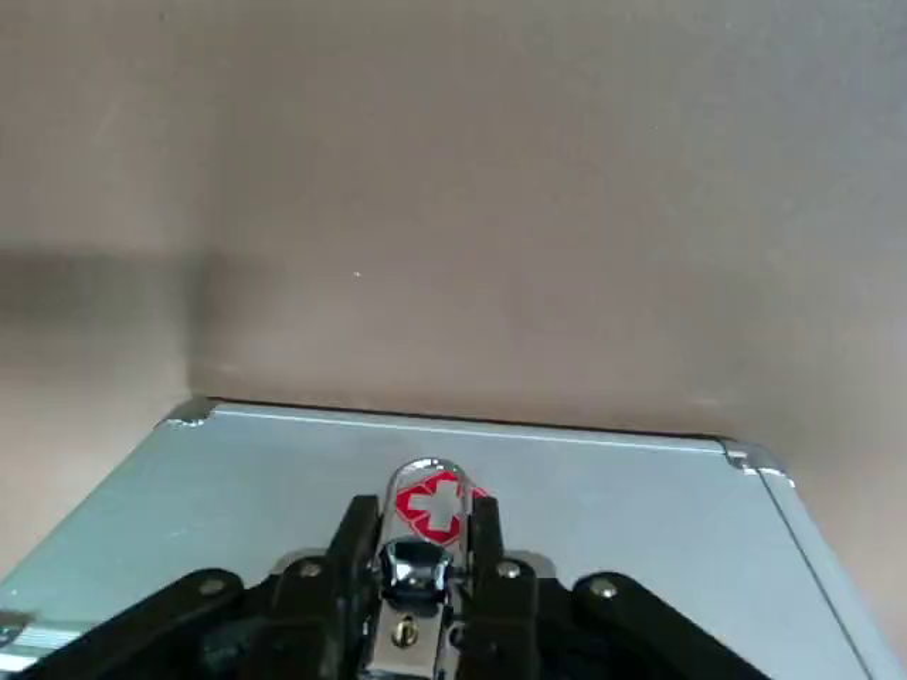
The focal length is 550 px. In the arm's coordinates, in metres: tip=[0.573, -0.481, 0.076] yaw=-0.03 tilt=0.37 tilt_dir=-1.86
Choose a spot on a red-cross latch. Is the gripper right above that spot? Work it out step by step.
Red-cross latch: pixel (430, 509)
Where the gripper would land: (428, 518)
Error right in the image ≈ 0.000 m
Error up in the image ≈ -0.001 m
Image right, in the arm's axes = (cos(yaw), sin(yaw)) = (cos(-0.03), sin(-0.03)) = (1.000, -0.030)
Image up, in the arm's axes = (-sin(yaw), cos(yaw)) = (0.030, 1.000)
Move = error right · image right + error up · image up = 0.000 · (1.000, -0.030) + (-0.001) · (0.030, 1.000) = (0.000, -0.001) m
Target = tip + move = (0.573, -0.481) + (0.000, -0.001) = (0.573, -0.482) m
Distance to move = √(0.000² + (-0.001)²) = 0.001 m
Lined up (within 0.02 m)? 0.001 < 0.02, so yes
